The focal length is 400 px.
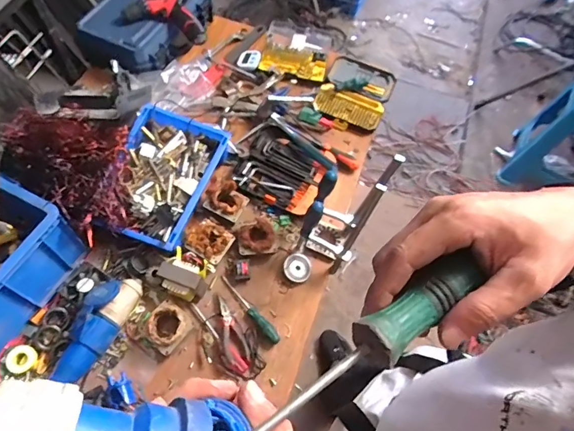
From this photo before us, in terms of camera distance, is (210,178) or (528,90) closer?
(210,178)

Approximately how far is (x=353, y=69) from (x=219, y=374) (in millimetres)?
910

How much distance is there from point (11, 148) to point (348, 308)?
1.283 meters

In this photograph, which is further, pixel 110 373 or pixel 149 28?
pixel 149 28

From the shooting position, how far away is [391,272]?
0.761 ft

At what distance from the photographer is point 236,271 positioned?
0.860m

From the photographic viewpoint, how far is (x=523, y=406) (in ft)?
0.998

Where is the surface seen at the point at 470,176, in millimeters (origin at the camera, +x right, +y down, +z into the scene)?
(937, -199, 2101)

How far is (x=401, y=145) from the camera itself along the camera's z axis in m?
2.184

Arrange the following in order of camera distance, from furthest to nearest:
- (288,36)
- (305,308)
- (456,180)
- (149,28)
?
1. (456,180)
2. (288,36)
3. (149,28)
4. (305,308)

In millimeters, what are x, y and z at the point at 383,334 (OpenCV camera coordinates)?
(50, 61, 210)

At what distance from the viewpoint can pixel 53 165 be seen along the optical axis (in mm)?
714

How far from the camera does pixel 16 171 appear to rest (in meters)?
0.754

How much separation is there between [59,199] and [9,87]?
851 mm

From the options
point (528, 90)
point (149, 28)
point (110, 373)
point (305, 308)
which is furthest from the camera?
point (528, 90)

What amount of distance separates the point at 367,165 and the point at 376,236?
432 millimetres

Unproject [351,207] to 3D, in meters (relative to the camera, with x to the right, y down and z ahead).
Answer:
(0.318, -0.038, 2.009)

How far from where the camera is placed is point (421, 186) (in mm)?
2036

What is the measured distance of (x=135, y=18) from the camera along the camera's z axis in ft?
3.530

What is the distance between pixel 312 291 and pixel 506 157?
177.0 cm

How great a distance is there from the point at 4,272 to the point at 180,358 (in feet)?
1.141

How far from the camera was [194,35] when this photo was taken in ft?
3.539

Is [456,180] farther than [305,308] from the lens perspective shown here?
Yes
